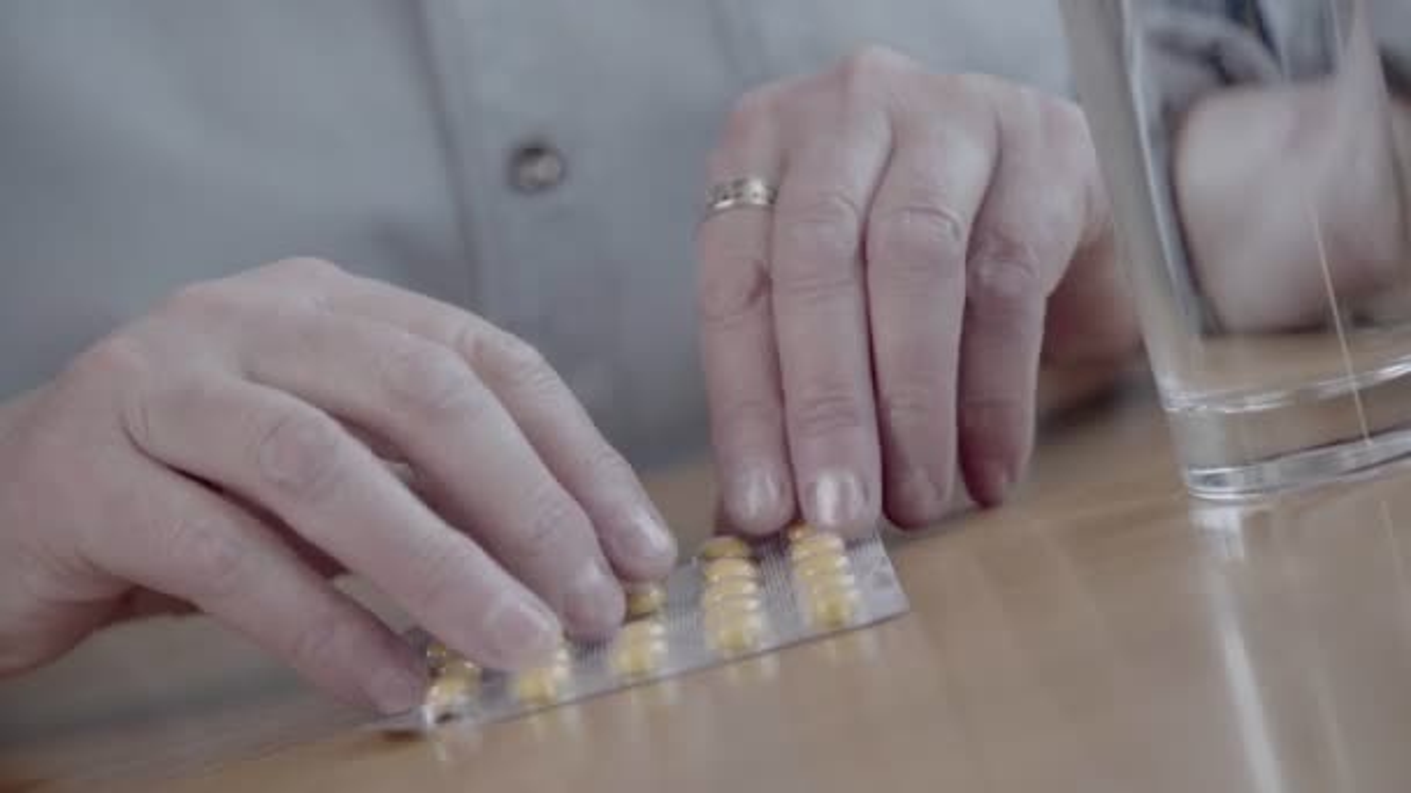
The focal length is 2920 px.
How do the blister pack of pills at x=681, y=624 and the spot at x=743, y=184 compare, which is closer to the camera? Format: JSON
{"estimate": "blister pack of pills at x=681, y=624"}
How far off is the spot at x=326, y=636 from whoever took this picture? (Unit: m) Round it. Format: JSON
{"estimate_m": 0.56}
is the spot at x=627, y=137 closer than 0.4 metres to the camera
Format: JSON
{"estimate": false}
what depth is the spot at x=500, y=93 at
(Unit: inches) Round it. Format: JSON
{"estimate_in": 31}
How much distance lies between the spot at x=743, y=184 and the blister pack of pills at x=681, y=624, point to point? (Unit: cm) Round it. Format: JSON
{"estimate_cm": 14}
